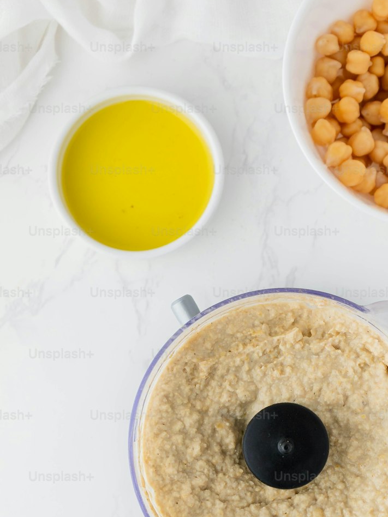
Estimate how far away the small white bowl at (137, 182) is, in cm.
63.1
